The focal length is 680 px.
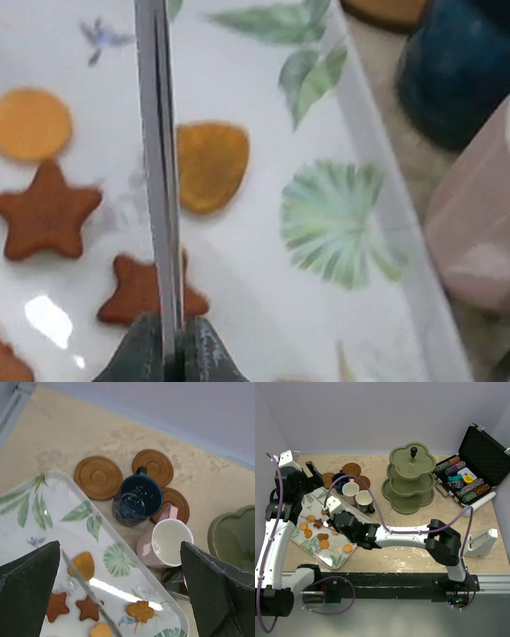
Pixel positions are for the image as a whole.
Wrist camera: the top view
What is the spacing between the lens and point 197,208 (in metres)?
0.32

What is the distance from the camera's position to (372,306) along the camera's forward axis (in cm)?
32.2

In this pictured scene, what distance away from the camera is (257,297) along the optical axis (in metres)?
0.31

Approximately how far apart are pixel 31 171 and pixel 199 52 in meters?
0.12

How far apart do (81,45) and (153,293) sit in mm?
153

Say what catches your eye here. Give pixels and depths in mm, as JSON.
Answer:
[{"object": "star biscuit", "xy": [45, 215], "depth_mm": 296}]

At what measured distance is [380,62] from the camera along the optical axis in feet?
1.31

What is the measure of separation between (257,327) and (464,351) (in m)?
0.10

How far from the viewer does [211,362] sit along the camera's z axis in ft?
0.36

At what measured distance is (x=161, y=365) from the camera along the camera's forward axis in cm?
10.9

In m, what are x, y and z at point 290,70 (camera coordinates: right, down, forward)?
(0.018, -0.065, 0.381)

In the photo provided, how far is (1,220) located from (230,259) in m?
0.11

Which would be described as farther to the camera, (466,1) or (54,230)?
(466,1)

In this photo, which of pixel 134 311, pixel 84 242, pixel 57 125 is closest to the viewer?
pixel 134 311

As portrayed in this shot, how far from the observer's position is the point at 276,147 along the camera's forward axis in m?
0.35

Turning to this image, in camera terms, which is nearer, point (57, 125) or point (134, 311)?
point (134, 311)

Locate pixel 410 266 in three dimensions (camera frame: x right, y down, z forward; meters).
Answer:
(0.073, 0.037, 0.330)

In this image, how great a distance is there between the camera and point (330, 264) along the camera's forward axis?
328 millimetres
